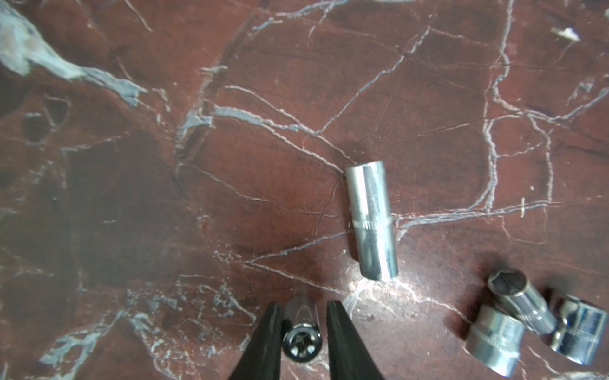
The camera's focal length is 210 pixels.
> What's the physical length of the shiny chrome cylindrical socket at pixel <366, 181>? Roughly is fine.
2 in
